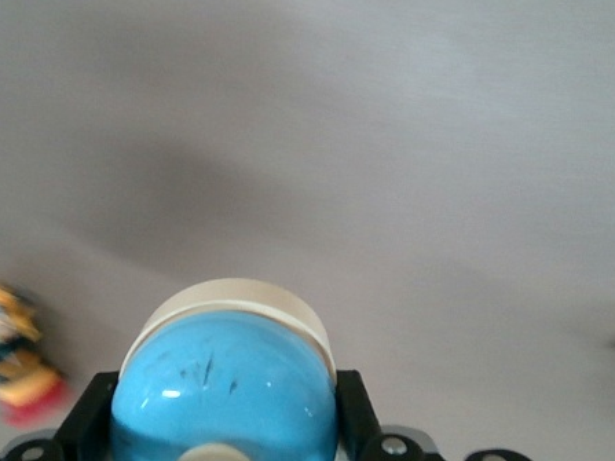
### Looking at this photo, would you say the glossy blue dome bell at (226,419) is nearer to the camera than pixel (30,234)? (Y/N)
Y

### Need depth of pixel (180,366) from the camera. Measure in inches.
Pixel (180,366) sits about 4.8 in away.

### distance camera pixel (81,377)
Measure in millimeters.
Looks like 327 mm.

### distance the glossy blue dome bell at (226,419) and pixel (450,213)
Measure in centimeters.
I get 20.6 cm.

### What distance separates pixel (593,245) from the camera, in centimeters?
It's roughly 30.2 cm from the lens.

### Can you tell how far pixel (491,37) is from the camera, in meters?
0.264 m or so.

